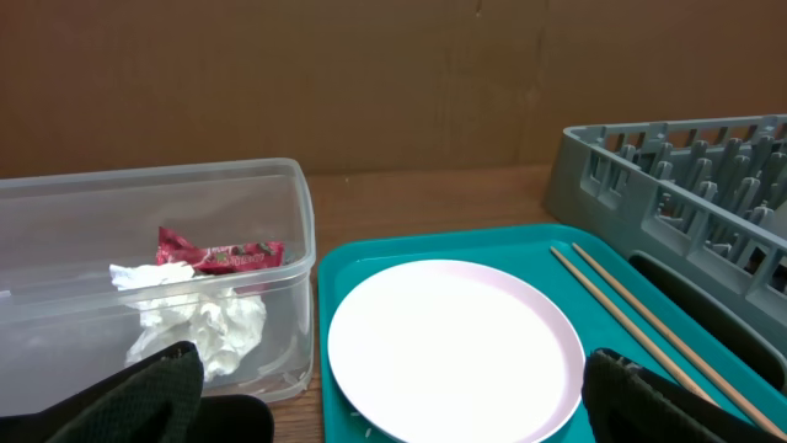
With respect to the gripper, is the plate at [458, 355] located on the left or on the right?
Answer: right
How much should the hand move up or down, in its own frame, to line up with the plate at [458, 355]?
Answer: down 15.1 cm
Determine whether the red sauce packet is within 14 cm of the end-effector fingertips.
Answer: nope
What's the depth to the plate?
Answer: 30.2 cm
